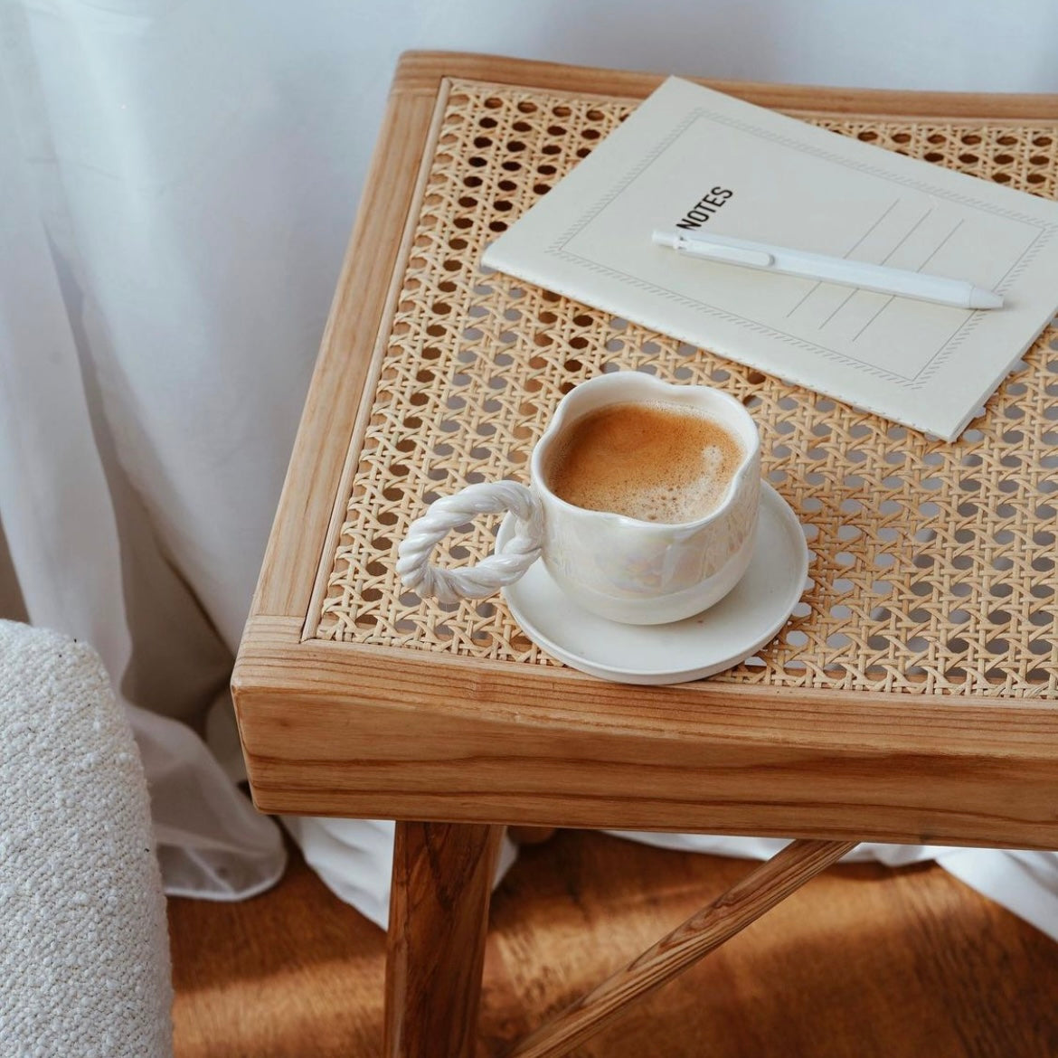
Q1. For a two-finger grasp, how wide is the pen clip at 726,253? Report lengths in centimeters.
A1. 0.6 centimeters.

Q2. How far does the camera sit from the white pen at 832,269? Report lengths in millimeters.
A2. 879 millimeters.

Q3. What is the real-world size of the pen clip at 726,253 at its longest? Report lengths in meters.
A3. 0.042 meters.

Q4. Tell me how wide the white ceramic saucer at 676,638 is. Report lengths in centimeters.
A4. 10.0 centimeters.

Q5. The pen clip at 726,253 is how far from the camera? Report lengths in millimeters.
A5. 888 millimeters.

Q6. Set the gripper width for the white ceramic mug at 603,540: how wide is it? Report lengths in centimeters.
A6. 8.5 centimeters.

